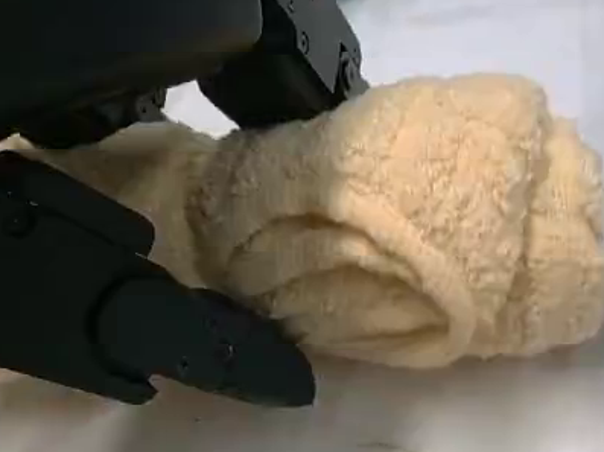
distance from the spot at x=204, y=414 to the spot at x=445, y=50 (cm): 16.7
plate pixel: Not in frame.
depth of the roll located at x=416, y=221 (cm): 11.3
